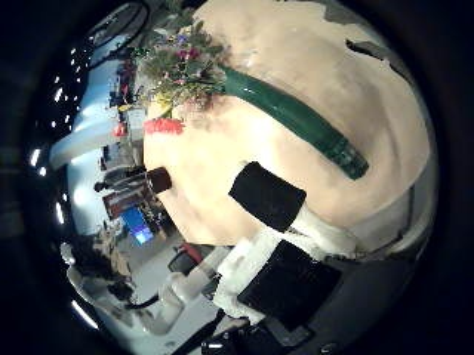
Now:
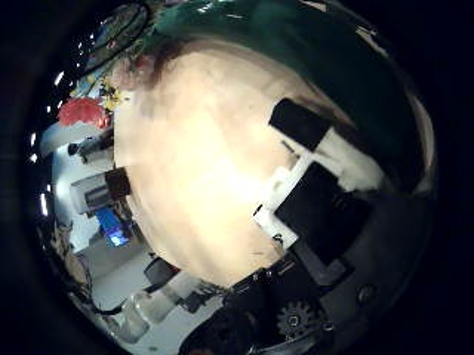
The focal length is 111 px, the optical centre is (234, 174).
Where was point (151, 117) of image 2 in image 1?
[208, 130]
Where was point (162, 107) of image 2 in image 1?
[219, 126]
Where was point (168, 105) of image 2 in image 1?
[224, 126]
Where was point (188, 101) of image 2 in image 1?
[240, 126]
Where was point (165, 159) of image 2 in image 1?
[222, 156]
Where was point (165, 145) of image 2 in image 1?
[223, 148]
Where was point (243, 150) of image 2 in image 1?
[269, 149]
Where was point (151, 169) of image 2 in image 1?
[207, 163]
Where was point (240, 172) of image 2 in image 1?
[268, 158]
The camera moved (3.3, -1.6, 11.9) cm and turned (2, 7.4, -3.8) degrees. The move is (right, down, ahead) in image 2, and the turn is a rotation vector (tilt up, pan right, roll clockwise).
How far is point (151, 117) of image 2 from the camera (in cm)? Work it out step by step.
Match in image 1: (208, 130)
Lens distortion: too large to triangulate
Depth by eye ~ 12.7 cm
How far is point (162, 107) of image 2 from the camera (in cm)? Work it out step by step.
Match in image 1: (219, 126)
Lens distortion: too large to triangulate
Depth by eye ~ 10.9 cm
